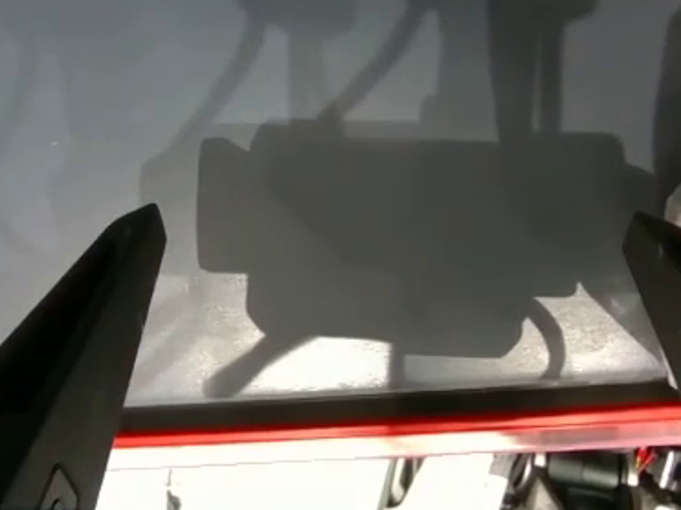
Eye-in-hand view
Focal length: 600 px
If I'm looking through this camera, how far away is point (446, 399)? Measure in cm. Answer in a sentence.
Looking through the camera, point (446, 399) is about 16.2 cm away.
Find the depth of point (125, 189). Measure in cm. Answer in a sentence.
Looking through the camera, point (125, 189) is about 15.5 cm away.
Give me the range from the camera to point (468, 120). Measure in cm. Answer in a sentence.
In camera coordinates, point (468, 120) has a depth of 14.6 cm.
What distance is point (252, 200) from the camera at? Measure in cm. Answer in a sentence.
The camera is separated from point (252, 200) by 15.4 cm.
Say the depth of point (514, 309). Measure in cm. Answer in a sentence.
From the lens, point (514, 309) is about 15.4 cm away.
How far away does point (531, 77) sit from the point where this was shot? Measure in cm. Answer in a sentence.
In camera coordinates, point (531, 77) has a depth of 14.3 cm.
From where this photo was taken, how far away is point (145, 127)? Measure in cm. Answer in a sentence.
The camera is separated from point (145, 127) by 15.2 cm.
